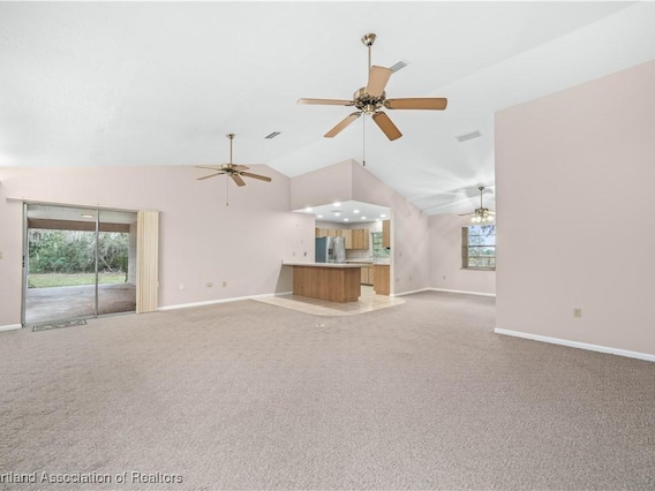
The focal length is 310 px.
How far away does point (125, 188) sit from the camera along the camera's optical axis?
241 inches

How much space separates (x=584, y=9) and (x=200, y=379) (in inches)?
194

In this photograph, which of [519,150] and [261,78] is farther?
[519,150]

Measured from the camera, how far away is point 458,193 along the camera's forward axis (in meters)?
7.82

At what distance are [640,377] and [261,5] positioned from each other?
4.77 meters

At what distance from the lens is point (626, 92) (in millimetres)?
3415

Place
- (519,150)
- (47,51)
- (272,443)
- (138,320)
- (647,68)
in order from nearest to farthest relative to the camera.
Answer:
(272,443), (47,51), (647,68), (519,150), (138,320)

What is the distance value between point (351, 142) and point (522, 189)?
10.4 ft

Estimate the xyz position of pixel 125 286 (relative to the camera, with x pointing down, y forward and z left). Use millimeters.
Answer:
(1125, 8677, 5546)

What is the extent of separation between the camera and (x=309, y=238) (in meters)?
9.34

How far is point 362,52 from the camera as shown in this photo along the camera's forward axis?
3.16m

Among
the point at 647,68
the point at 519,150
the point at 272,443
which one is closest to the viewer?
the point at 272,443

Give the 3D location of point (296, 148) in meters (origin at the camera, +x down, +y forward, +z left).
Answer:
(-2.10, 6.61, 0.64)

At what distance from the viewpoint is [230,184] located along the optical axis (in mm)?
7453

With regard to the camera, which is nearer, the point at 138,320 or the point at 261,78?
the point at 261,78

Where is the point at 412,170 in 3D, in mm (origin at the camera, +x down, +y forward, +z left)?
(-1714, 6846, -1933)

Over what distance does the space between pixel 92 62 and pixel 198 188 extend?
442 cm

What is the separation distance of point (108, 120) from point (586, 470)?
5479 millimetres

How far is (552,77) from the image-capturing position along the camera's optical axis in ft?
12.0

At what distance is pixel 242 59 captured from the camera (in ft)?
10.0

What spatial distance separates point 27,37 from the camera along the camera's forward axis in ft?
7.64

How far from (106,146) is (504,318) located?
21.5 ft

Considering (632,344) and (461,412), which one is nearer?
(461,412)
